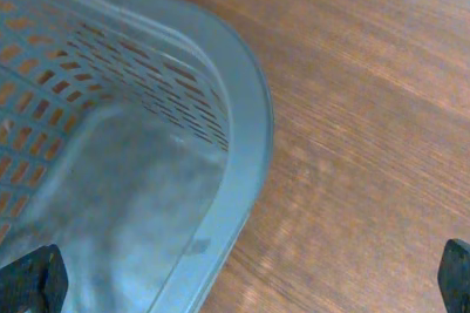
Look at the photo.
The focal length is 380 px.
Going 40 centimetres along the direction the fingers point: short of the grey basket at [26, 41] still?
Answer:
No
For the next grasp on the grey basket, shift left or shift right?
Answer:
left
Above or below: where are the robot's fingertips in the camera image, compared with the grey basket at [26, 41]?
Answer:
Below
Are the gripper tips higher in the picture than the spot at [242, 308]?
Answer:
Yes
